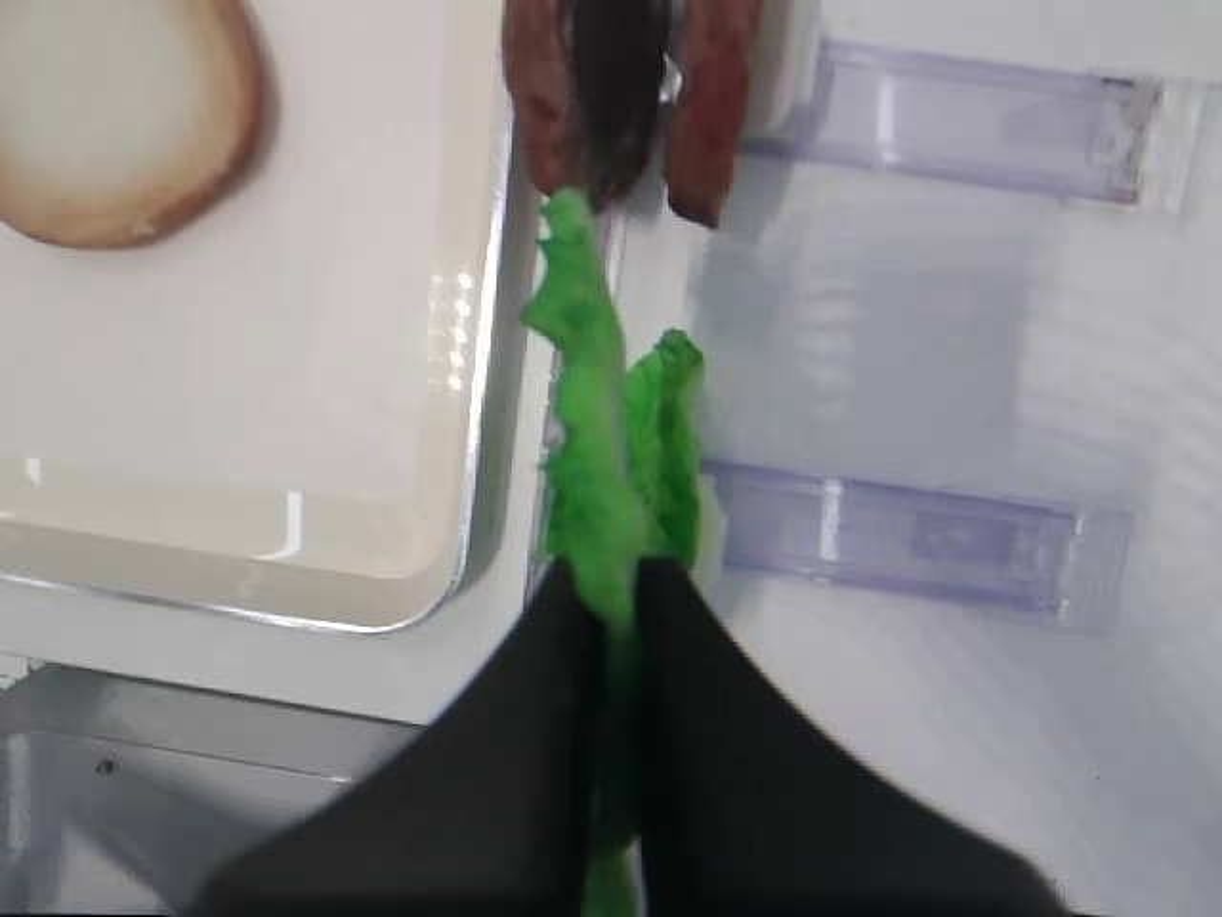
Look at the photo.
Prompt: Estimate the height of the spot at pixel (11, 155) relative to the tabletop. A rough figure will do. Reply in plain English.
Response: Relative to the tabletop, the height of the spot at pixel (11, 155) is 0.03m.

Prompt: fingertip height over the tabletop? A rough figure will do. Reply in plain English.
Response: The tool tip's height over the tabletop is 0.18m.

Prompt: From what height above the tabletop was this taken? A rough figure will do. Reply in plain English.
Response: The camera is 0.29m above the tabletop.

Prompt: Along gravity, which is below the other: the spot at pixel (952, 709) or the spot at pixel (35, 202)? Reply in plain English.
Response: Of the spot at pixel (952, 709) and the spot at pixel (35, 202), the spot at pixel (952, 709) is lower.

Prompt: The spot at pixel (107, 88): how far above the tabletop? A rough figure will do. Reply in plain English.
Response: Measured up from the tabletop, the spot at pixel (107, 88) is at 0.03m.

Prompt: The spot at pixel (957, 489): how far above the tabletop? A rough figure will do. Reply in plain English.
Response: The spot at pixel (957, 489) is 0.00m above the tabletop.

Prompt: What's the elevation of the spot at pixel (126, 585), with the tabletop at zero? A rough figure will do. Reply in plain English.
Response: Measured up from the tabletop, the spot at pixel (126, 585) is at 0.02m.

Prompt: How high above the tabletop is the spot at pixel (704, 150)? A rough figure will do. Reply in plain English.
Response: Measured up from the tabletop, the spot at pixel (704, 150) is at 0.09m.

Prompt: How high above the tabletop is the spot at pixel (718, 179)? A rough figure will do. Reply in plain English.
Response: Measured up from the tabletop, the spot at pixel (718, 179) is at 0.08m.

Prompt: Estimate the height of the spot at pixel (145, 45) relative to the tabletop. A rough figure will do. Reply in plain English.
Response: Relative to the tabletop, the height of the spot at pixel (145, 45) is 0.03m.

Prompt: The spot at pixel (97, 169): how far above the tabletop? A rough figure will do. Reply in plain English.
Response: Relative to the tabletop, the height of the spot at pixel (97, 169) is 0.03m.

